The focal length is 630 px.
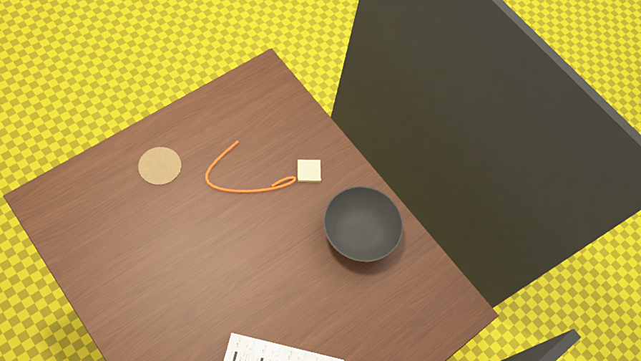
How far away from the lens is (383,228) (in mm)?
1409

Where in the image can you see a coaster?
(159, 165)

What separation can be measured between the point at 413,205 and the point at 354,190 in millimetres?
754

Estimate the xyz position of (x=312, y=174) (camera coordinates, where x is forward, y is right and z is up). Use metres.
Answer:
(1.446, -0.017, 0.014)

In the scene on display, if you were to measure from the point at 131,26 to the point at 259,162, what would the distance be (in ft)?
4.250

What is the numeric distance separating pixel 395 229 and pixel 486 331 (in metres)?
0.907

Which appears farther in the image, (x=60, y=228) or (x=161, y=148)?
(x=161, y=148)

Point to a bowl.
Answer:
(363, 223)

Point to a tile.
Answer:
[308, 170]

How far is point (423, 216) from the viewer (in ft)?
6.899

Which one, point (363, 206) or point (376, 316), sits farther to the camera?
point (363, 206)

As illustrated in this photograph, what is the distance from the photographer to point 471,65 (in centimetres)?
147.6

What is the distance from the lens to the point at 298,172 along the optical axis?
4.735ft

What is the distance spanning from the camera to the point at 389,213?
4.613 ft

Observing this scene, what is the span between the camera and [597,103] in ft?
4.017

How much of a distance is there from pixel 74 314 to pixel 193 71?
98.3 cm

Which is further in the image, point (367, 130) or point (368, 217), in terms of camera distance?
point (367, 130)

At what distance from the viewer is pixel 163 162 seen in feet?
4.670

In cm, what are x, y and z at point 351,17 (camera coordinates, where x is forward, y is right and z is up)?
(259.8, 12.9, 67.3)

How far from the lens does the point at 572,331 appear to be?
1168 mm
